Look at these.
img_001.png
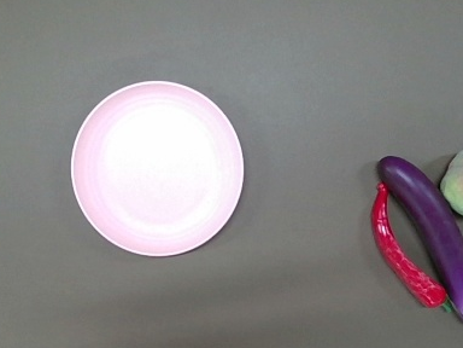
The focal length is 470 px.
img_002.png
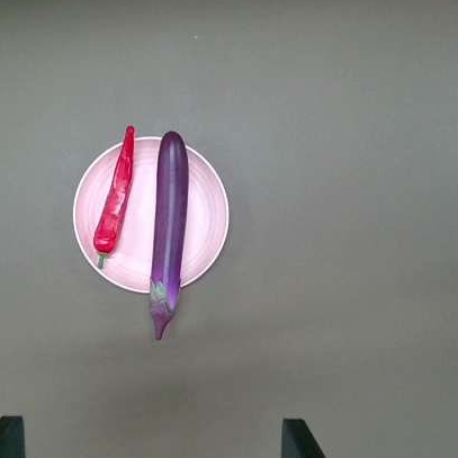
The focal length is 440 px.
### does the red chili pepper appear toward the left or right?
left

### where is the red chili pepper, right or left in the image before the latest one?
right

